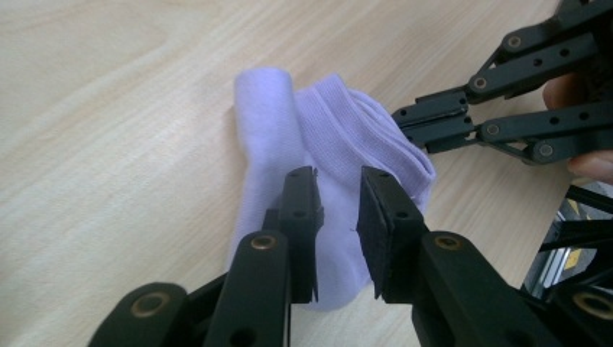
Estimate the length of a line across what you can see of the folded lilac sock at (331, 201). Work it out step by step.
Actual size ≈ 10.2 cm
Endpoints: (326, 311), (337, 76)
Apparent size = sqrt((337 - 326)^2 + (311 - 76)^2) = 235 px
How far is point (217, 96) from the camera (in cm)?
14.4
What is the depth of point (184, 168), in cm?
13.2
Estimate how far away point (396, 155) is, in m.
0.117
